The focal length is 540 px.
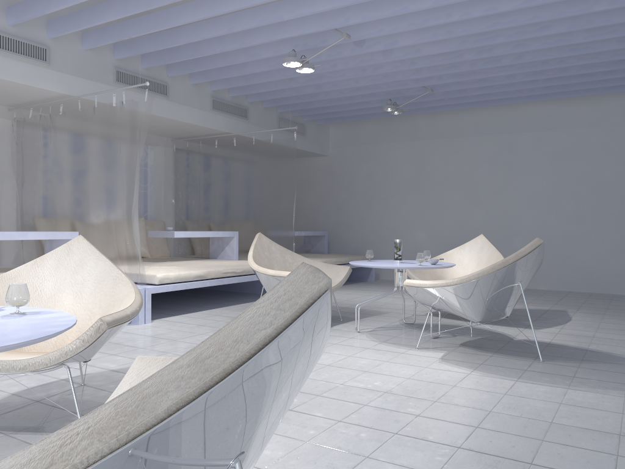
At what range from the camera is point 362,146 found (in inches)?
343

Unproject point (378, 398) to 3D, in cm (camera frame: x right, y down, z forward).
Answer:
(31, 78, 256)

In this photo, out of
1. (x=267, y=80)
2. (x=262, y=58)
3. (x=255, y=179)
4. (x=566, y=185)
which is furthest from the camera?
(x=566, y=185)

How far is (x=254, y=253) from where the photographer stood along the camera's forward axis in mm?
4530

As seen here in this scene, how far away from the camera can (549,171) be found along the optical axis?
23.8ft

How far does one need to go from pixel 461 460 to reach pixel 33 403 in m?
1.87

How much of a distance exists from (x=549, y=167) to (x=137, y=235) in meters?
5.46

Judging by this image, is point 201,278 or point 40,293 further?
point 201,278

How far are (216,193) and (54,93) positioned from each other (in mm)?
2453

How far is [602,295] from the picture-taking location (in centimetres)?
671

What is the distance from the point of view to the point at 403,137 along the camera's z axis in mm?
8338

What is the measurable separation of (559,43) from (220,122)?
12.6ft

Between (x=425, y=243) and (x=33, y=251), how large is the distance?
17.3 ft

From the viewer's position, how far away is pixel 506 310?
3.54m

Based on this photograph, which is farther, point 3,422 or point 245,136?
point 245,136

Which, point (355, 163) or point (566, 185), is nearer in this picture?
point (566, 185)

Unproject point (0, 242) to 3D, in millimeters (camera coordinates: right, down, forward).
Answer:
(-3129, 83, 5436)

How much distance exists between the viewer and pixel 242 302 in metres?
5.77

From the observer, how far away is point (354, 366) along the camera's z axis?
316cm

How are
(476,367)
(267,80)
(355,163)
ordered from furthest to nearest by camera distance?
1. (355,163)
2. (267,80)
3. (476,367)

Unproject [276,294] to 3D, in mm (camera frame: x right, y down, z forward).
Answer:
(-46, 76, 688)

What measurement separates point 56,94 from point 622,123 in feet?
21.3

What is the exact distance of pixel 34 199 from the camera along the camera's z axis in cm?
530
